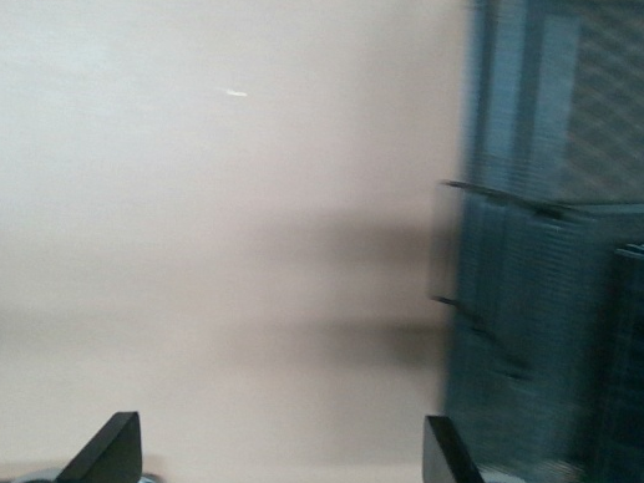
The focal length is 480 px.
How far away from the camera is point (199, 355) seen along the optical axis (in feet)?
1.203

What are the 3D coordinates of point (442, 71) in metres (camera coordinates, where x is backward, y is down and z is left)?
(-0.339, -0.119, -0.085)

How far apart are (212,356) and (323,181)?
15.8cm

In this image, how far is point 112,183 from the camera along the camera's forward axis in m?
0.337

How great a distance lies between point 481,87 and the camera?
0.339m

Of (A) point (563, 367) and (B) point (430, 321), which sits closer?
(A) point (563, 367)

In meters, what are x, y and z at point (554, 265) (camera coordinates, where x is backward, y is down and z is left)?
(-0.228, 0.012, -0.110)

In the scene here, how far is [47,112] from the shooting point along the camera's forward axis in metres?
0.324

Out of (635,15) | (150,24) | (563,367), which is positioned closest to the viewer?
(563,367)

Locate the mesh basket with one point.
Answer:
[541,263]

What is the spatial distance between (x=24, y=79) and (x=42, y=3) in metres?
0.050

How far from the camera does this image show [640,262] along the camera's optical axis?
22.0cm

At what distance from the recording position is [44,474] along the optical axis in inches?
14.56

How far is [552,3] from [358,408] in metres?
0.331

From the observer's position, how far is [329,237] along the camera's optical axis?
0.357 meters

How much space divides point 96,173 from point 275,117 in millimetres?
131

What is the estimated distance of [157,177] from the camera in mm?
339

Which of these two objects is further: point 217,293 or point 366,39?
point 217,293
